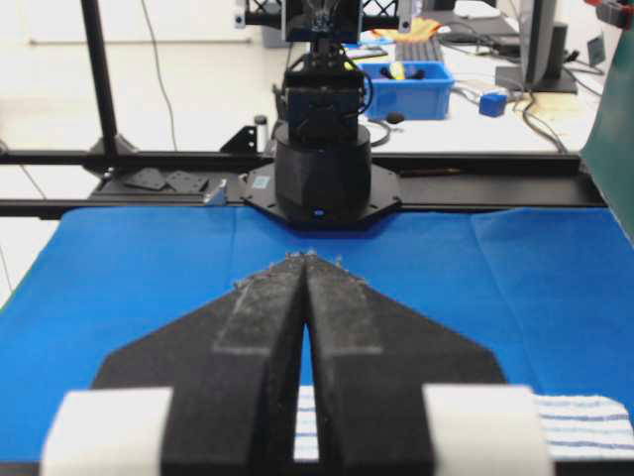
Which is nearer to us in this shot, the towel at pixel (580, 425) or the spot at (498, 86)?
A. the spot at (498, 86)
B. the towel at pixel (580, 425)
B
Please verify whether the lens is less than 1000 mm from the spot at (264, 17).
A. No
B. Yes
B
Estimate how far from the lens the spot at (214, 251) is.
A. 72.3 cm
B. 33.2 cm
A
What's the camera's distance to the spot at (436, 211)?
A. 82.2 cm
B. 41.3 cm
A
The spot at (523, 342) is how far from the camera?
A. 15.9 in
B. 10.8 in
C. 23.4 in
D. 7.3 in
C
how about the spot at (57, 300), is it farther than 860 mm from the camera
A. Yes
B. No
B
